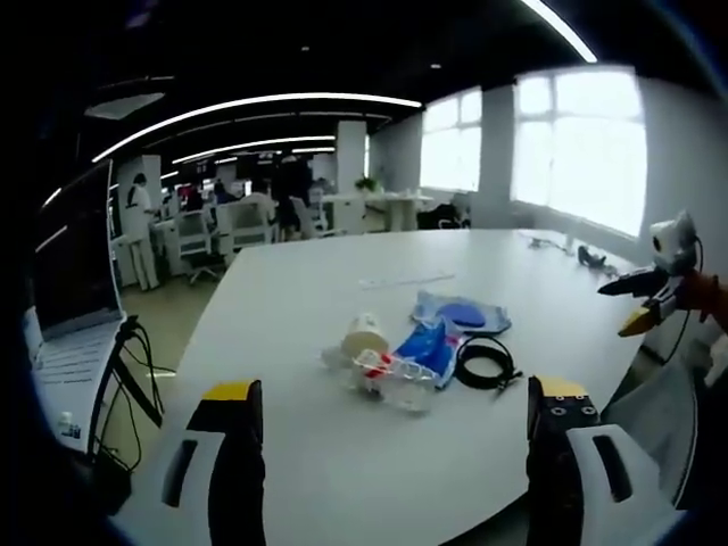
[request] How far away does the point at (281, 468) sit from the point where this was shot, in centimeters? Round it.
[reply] It's 20 cm away.
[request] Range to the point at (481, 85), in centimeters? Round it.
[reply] 247 cm.
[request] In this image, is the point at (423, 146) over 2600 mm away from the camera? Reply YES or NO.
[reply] YES
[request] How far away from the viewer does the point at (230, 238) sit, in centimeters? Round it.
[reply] About 222 cm.
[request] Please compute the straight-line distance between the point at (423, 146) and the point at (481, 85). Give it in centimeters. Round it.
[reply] I'd say 185 cm.
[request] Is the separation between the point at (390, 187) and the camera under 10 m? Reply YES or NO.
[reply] YES
